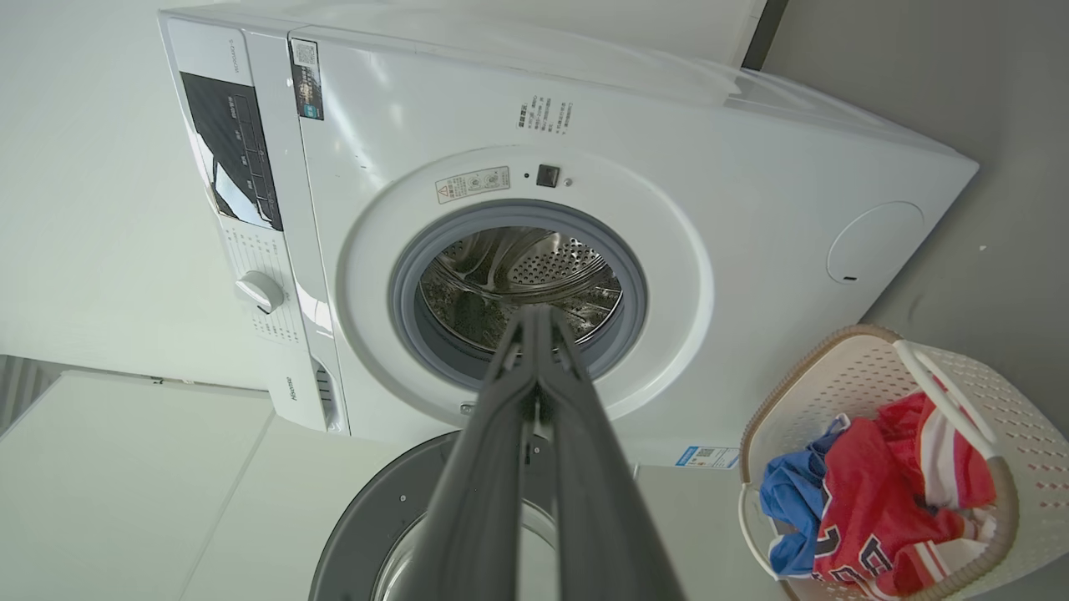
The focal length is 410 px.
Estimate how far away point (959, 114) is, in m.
0.467
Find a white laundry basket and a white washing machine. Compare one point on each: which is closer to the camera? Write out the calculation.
White laundry basket: pixel (866, 368), depth ≈ 47.1 cm
White washing machine: pixel (469, 165), depth ≈ 42.2 cm
Depths: 42.2 < 47.1
Answer: white washing machine
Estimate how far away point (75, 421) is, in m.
1.309
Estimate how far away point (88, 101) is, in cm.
90.1
